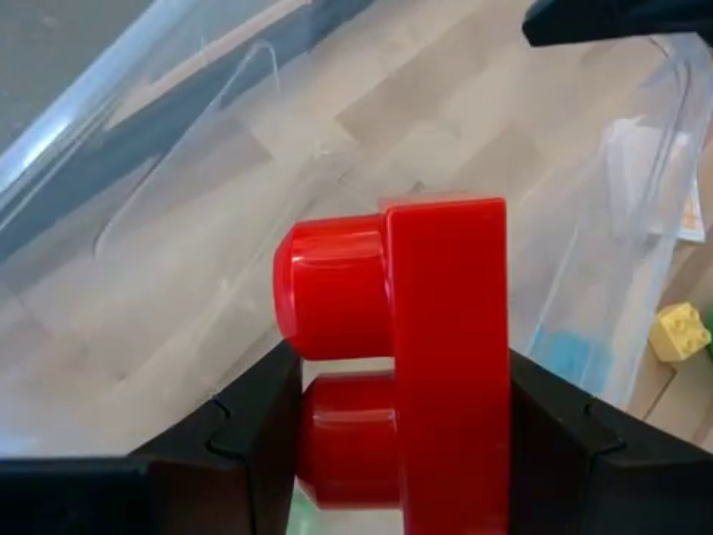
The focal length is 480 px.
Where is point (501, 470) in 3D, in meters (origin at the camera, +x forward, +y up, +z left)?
(0.081, -0.034, -0.024)

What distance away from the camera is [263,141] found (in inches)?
12.75

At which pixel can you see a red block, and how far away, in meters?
(395, 349), 0.080 meters

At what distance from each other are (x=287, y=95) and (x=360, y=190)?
8.5cm

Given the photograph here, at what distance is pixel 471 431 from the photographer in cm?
8.0

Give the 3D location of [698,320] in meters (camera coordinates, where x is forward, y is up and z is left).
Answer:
(0.347, -0.038, -0.245)

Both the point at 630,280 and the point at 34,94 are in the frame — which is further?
the point at 34,94

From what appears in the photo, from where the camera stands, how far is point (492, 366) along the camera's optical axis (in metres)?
0.08

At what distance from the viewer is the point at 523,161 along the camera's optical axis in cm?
37.1

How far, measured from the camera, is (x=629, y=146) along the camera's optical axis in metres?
0.40

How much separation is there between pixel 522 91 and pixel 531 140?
44 mm

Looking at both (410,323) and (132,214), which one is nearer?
(410,323)

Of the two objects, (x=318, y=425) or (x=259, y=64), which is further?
(x=259, y=64)

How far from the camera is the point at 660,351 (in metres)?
0.35

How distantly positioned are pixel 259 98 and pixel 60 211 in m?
0.15

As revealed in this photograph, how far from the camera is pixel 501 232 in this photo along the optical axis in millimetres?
75

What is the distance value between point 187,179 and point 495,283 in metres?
0.27

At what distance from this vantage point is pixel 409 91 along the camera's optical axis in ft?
1.19
